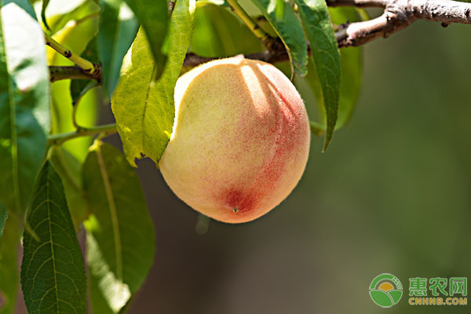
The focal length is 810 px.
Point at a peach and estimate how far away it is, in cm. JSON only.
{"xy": [236, 140], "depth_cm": 34.4}
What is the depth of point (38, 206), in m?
0.39
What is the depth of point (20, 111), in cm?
29.3
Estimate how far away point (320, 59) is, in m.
0.33
